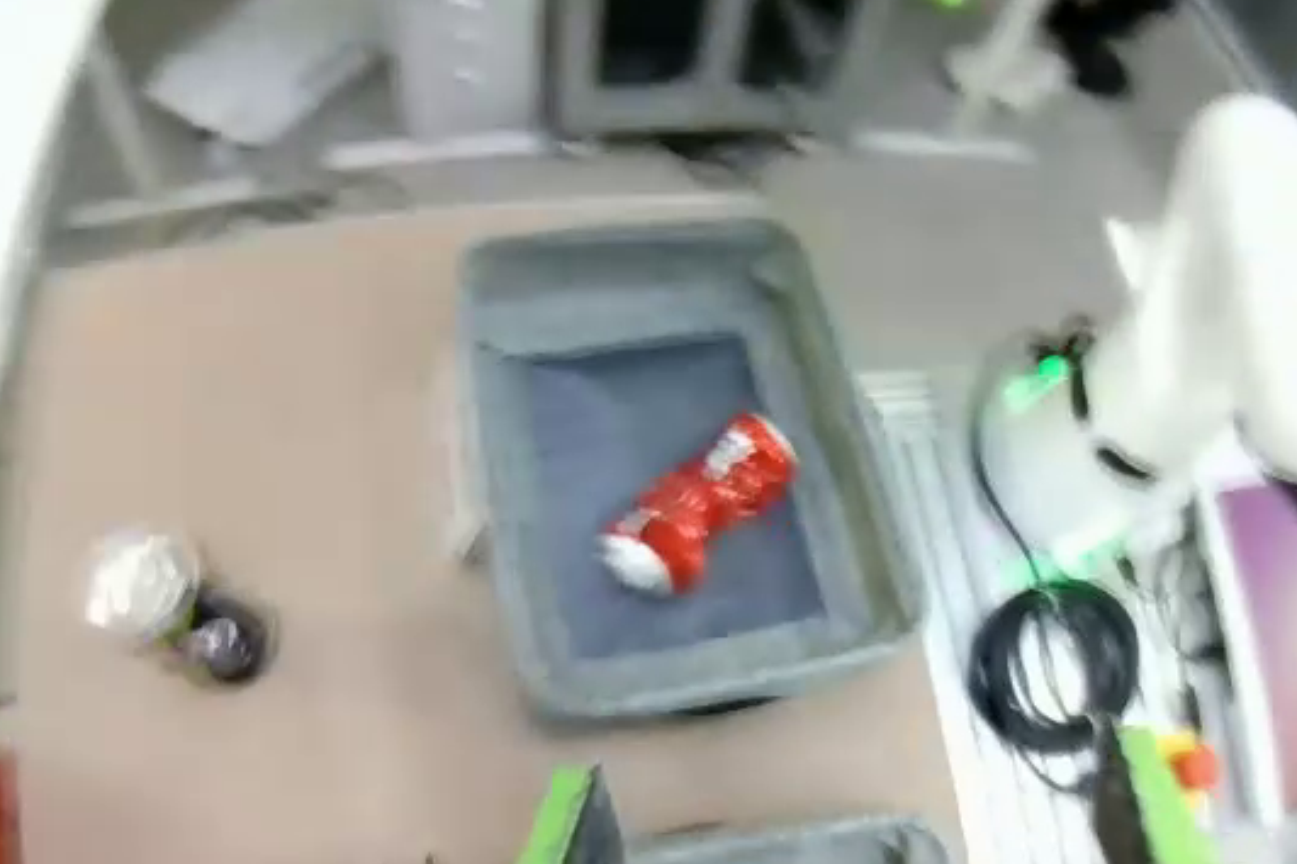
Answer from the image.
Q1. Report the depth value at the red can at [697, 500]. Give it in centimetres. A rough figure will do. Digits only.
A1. 51

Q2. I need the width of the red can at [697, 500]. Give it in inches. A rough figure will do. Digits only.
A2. 2

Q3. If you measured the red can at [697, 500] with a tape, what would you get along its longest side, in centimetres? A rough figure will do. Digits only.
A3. 13

